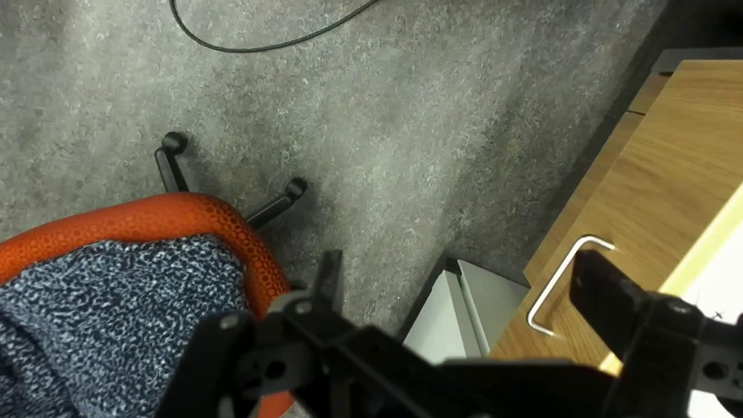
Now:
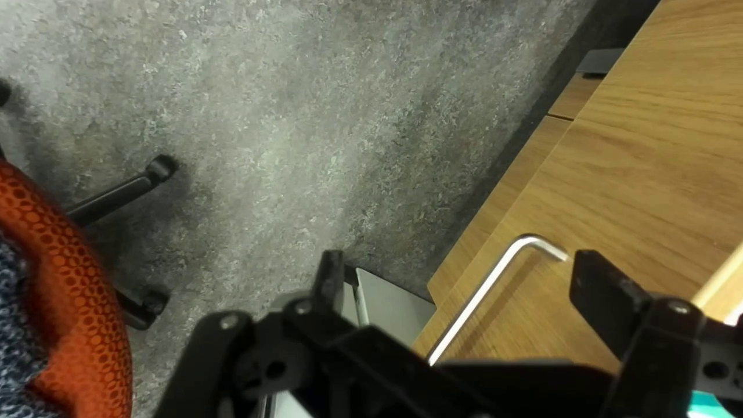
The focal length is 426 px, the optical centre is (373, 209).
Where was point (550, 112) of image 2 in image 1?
[629, 108]
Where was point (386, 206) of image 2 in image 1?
[481, 204]
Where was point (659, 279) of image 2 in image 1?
[659, 258]
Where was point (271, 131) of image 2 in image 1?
[378, 150]
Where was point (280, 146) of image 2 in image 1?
[386, 161]
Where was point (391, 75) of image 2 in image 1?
[477, 91]
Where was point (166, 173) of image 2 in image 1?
[300, 192]
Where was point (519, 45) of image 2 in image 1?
[595, 48]
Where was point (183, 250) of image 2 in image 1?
[314, 252]
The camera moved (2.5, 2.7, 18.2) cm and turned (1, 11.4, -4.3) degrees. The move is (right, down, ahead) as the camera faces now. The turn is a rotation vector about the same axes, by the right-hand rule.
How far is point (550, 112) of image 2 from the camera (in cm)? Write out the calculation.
In image 1: (629, 108)
Lens distortion: small
With the camera's turn undone = (629, 108) rotated by (-1, -11.4, 4.3) degrees = (530, 139)
Disparity in y = 139 - 112 = 27 px
Pixels from centre = 139 - 209 = -70 px
Depth = (focal length × move down - pixels from centre × move ahead) / disparity = (426 × 2.7 - (-70) × 18.2) / 27 = (1150.2 - (-1274)) / 27 = 2424.2 / 27 = 89.8 cm
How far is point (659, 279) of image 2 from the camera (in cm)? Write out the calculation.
In image 1: (659, 258)
Lens distortion: small
With the camera's turn undone = (659, 258) rotated by (-1, -11.4, 4.3) degrees = (546, 276)
Disparity in x = 546 - 659 = -113 px
Pixels from centre = 546 - 373 = 173 px
Depth = (focal length × move right - pixels from centre × move ahead) / disparity = (426 × 2.5 - 173 × 18.2) / (-113) = (1065 - 3148.6) / (-113) = -2083.6 / (-113) = 18.4 cm
